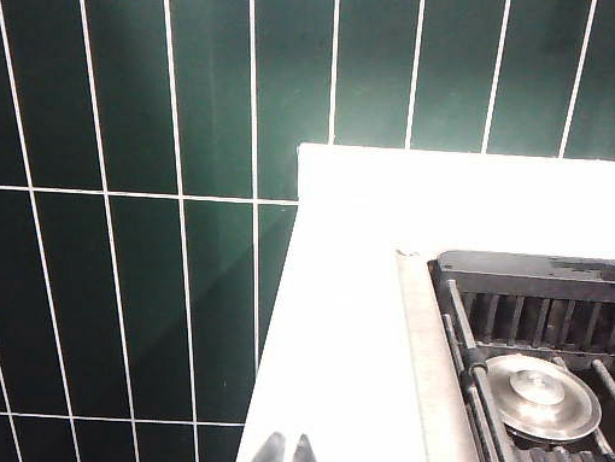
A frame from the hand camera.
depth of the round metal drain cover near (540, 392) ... 37 cm.
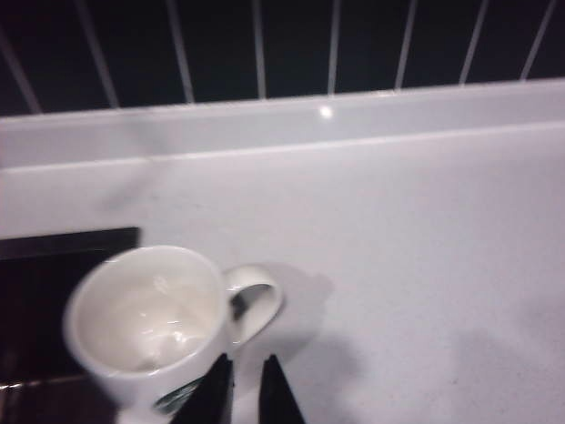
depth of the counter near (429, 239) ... 39 cm.
